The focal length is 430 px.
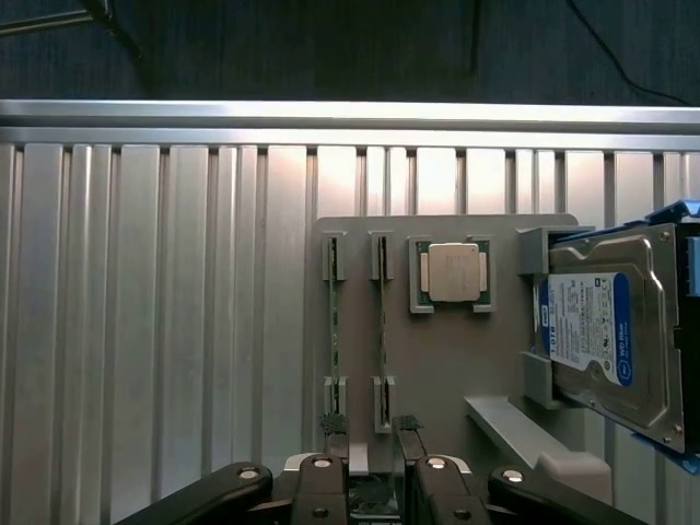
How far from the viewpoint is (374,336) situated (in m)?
0.33

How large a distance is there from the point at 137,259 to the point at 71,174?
0.09m

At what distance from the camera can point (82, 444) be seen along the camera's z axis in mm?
335

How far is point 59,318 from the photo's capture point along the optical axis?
1.112 ft

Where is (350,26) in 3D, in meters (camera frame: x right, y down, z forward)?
(0.004, -0.682, 1.211)

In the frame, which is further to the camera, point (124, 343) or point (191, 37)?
point (191, 37)

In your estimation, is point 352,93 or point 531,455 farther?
point 352,93

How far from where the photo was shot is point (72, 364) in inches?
13.29

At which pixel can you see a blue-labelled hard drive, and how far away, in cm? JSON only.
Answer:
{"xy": [601, 328], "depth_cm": 23.9}

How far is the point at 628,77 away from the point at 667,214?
1336 mm

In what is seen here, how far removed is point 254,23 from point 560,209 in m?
1.16

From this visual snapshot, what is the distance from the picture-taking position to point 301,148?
0.34 m

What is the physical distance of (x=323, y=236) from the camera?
31.8 centimetres

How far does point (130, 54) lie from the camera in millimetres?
1149

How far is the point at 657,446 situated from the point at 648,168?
0.24 metres

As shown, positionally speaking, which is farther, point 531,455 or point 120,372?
point 120,372

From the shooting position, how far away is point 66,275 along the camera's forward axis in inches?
13.44

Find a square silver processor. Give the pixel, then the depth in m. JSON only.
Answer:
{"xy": [453, 270], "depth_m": 0.320}

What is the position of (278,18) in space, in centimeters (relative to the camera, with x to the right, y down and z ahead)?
(-20.0, -70.6, 120.8)
